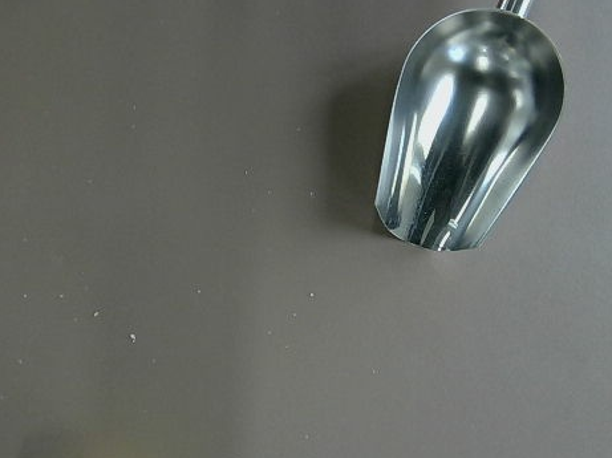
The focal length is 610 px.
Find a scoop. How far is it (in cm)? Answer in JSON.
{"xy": [478, 97], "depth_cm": 38.7}
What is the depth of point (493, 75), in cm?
38.5
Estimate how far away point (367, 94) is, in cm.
40.2
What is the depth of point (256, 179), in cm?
39.4
